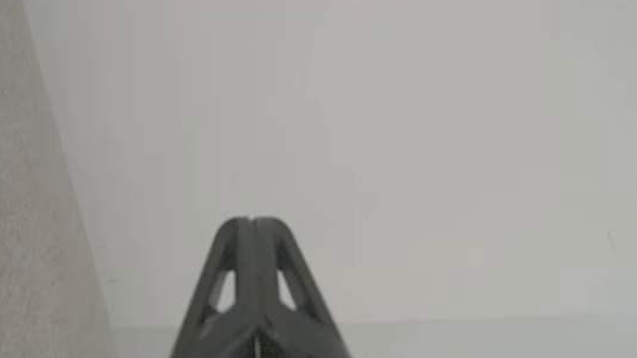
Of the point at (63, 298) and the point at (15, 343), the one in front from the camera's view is the point at (15, 343).
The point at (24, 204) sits 335 mm from the camera.
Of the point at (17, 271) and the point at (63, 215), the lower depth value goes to the point at (17, 271).
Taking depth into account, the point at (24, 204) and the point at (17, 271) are 40 mm apart.
